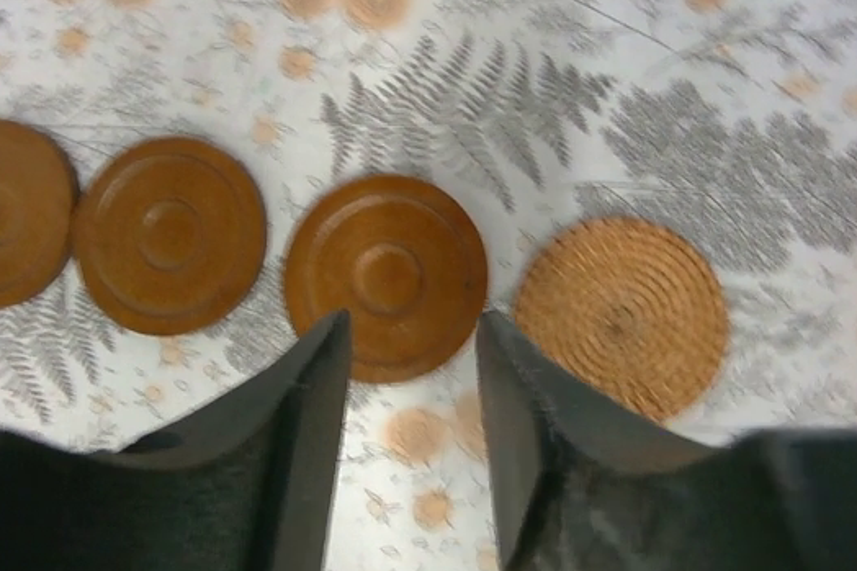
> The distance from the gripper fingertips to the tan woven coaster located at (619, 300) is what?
20.1 cm away.
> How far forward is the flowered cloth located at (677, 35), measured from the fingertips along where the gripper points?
21.7 cm or so.
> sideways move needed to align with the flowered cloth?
Approximately 13.6 cm to the right.
